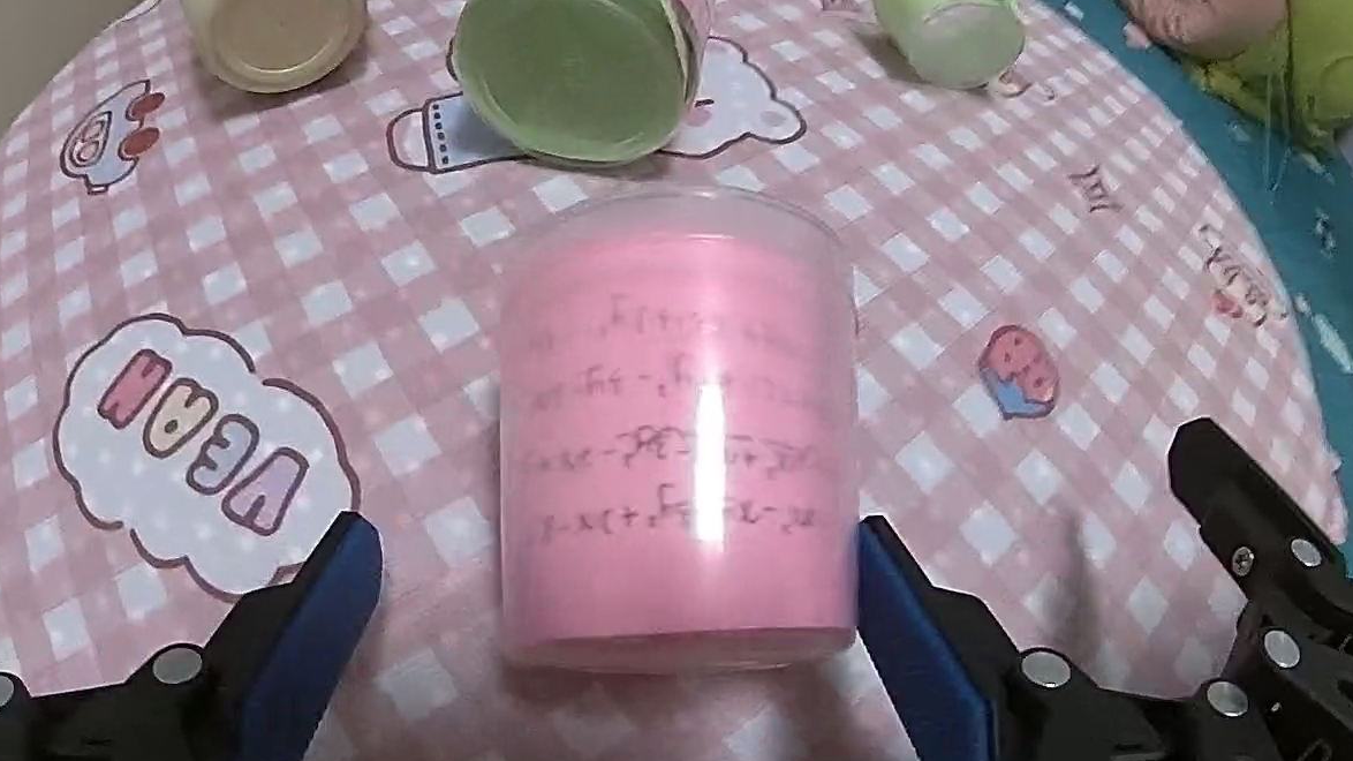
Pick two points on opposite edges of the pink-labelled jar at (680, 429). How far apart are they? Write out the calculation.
Real size ≈ 5.7 cm
Opposite edges: (501, 432), (854, 428)
Apparent size = √((854 - 501)² + (432 - 428)²) = 353 px
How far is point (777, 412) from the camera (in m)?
0.101
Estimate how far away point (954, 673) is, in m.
0.073
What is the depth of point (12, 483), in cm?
13.4
